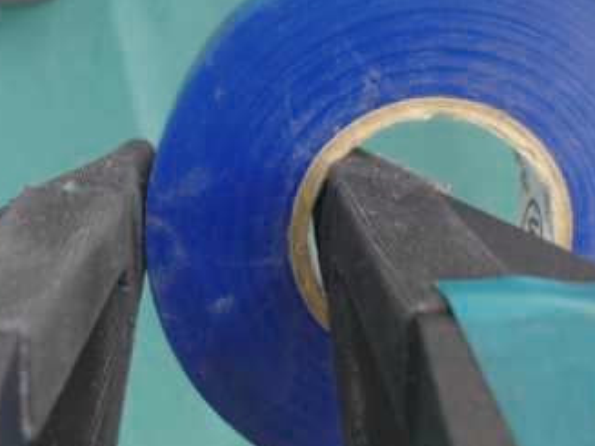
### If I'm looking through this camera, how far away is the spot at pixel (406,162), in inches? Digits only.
15.9

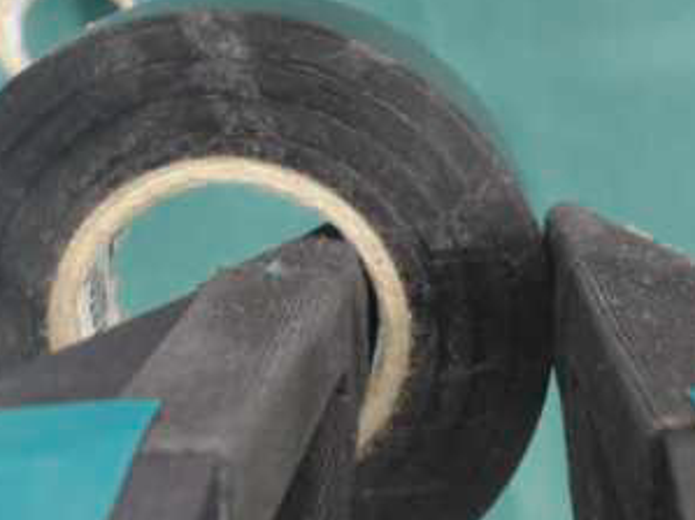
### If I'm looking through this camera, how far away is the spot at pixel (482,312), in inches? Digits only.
5.9

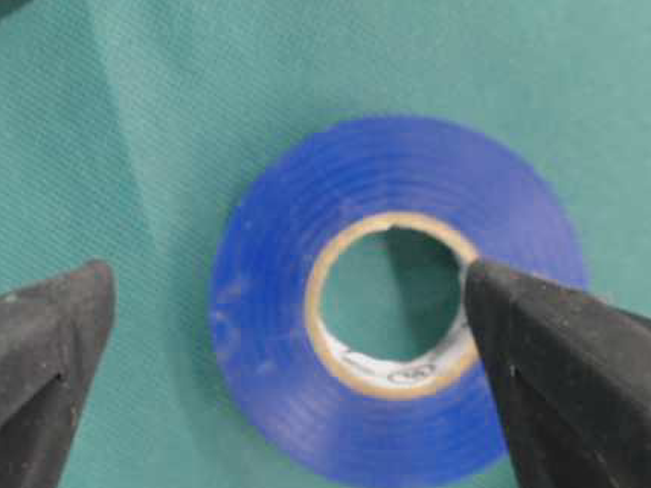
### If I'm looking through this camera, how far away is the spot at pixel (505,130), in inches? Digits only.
8.1

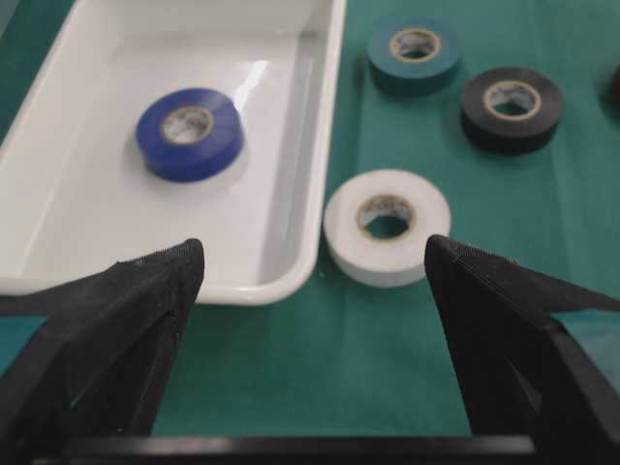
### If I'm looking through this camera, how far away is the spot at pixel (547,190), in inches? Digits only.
15.5

